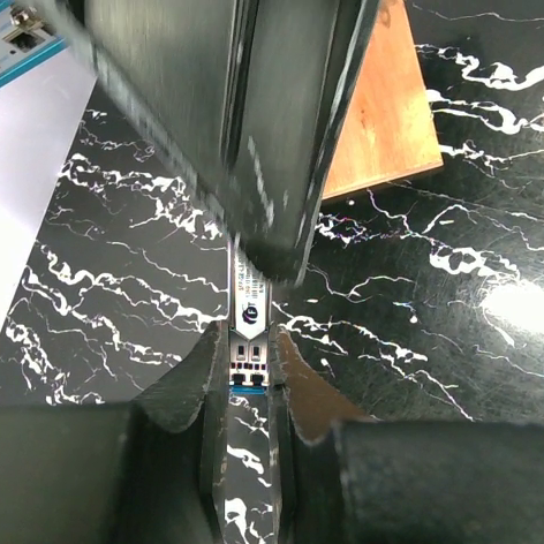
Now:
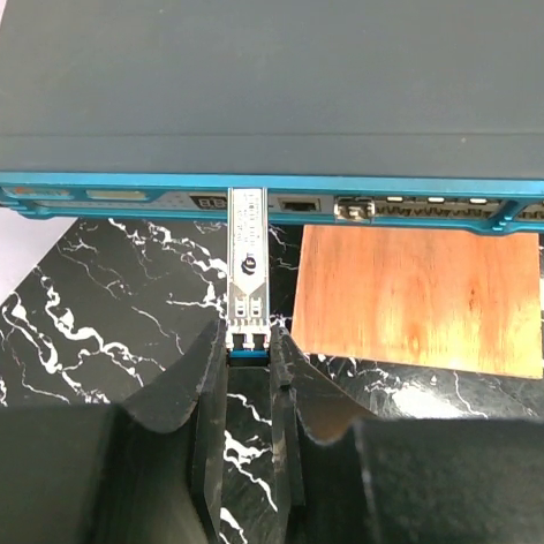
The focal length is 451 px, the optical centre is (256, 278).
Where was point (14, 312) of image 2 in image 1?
[30, 281]
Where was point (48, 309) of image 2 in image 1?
[51, 268]
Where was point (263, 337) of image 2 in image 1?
moved
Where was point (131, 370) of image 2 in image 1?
[118, 290]
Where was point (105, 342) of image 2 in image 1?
[95, 277]
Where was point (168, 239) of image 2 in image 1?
[119, 177]
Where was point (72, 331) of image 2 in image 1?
[70, 278]
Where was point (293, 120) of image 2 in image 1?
out of view
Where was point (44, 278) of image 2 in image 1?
[42, 246]
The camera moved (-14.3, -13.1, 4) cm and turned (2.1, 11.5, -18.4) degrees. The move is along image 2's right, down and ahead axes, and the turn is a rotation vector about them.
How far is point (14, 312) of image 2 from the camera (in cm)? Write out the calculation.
Same point in image 1: (30, 281)
Lens distortion: small
With the camera's turn undone = (30, 281) rotated by (-2.1, -11.5, 18.4) degrees = (-86, 202)
Parallax in y = 202 - 312 = -110 px
Pixels from centre = 202 - 278 = -76 px
Depth = (focal length * move down - pixels from centre * move ahead) / parallax = (451 * (-13.1) - (-76) * 4) / (-110) = (-5908.1 - (-304)) / (-110) = -5604.1 / (-110) = 50.9 cm
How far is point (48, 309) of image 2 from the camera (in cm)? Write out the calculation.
Same point in image 1: (51, 268)
Lens distortion: small
With the camera's turn undone = (51, 268) rotated by (-2.1, -11.5, 18.4) degrees = (-55, 197)
Parallax in y = 197 - 309 = -112 px
Pixels from centre = 197 - 278 = -81 px
Depth = (focal length * move down - pixels from centre * move ahead) / parallax = (451 * (-13.1) - (-81) * 4) / (-112) = (-5908.1 - (-324)) / (-112) = -5584.1 / (-112) = 49.9 cm
